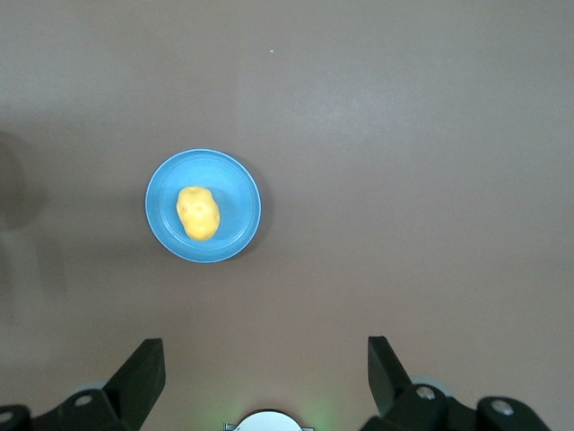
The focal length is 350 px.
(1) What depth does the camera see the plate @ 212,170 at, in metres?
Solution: approx. 0.597m
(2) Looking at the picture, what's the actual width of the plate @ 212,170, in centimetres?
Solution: approx. 19.7cm
